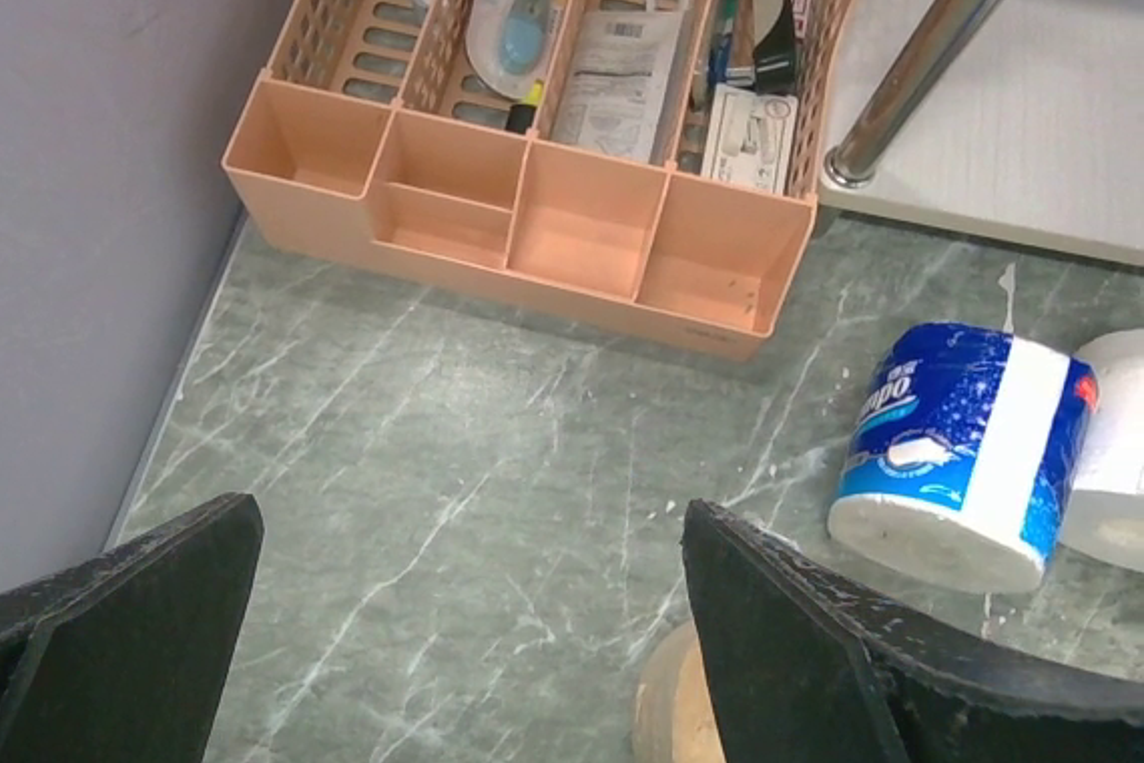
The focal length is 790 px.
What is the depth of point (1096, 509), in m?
0.412
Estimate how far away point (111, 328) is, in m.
0.438
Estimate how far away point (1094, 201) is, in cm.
46.0
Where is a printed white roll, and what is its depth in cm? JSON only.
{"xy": [1106, 504], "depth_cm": 40.2}
